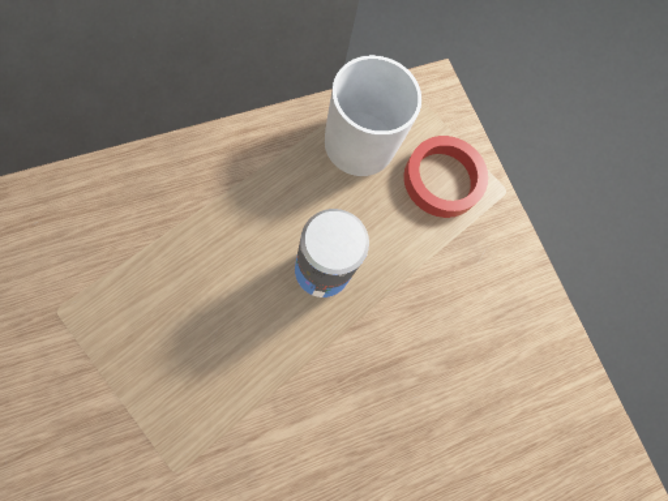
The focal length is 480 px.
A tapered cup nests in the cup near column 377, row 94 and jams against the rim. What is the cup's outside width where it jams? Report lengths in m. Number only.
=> 0.091
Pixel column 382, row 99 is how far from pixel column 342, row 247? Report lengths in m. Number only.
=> 0.239
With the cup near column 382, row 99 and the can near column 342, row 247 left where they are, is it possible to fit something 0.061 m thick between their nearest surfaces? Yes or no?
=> yes
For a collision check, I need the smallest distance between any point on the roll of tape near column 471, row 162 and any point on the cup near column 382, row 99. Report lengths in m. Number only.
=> 0.019
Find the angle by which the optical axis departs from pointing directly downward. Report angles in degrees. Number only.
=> 18
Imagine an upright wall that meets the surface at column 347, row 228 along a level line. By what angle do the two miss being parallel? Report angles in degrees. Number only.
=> 90
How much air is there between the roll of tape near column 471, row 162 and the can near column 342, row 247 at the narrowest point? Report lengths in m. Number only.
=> 0.116
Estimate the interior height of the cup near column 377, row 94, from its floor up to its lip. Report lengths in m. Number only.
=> 0.104
